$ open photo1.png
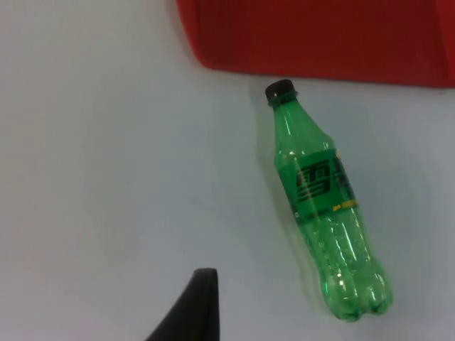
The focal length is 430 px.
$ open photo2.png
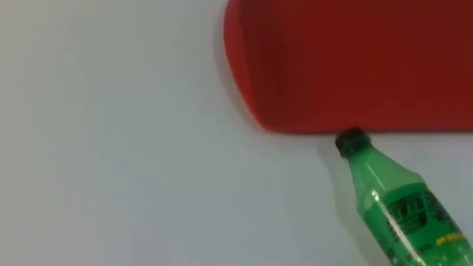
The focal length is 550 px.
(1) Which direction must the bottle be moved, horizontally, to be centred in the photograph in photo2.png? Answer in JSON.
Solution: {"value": "left"}
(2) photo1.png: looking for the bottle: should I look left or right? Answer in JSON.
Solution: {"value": "right"}
